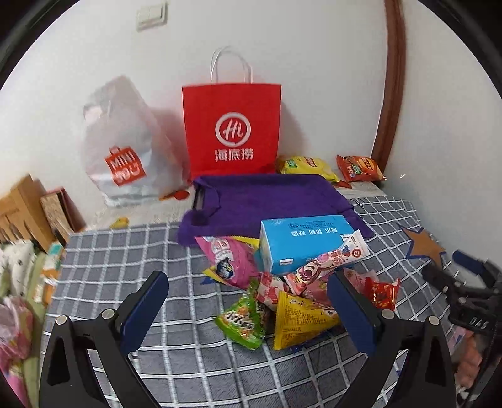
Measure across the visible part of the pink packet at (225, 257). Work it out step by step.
Real size: about 5.1 cm
Edge pixels: (215, 268), (242, 241)
Size in the image = sqrt((242 - 215)^2 + (268 - 241)^2) = 38 px
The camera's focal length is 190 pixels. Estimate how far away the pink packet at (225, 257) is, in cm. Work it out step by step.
Depth = focal length * real size / size in the image = 190 * 5.1 / 38 = 25.5 cm
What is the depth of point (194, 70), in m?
0.389
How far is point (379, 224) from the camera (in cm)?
38.8
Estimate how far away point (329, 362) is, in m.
0.173
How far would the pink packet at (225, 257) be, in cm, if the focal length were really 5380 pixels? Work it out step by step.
Depth = focal length * real size / size in the image = 5380 * 5.1 / 38 = 722.1 cm
